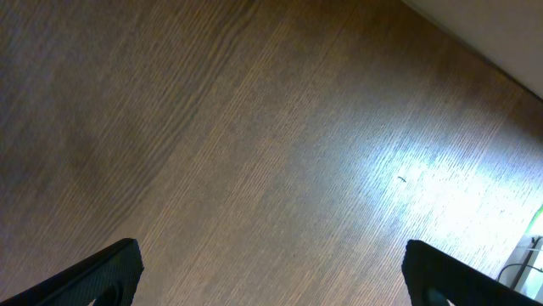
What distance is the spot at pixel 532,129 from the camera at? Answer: roughly 301 millimetres
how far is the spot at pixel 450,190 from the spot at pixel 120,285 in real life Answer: roughly 324 millimetres
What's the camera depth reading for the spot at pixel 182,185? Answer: roughly 275 millimetres
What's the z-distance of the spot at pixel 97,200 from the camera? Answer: roughly 270 millimetres
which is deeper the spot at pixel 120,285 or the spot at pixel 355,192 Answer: the spot at pixel 355,192
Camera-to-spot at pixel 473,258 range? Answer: roughly 304 millimetres
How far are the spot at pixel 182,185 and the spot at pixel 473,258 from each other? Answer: roughly 326 millimetres
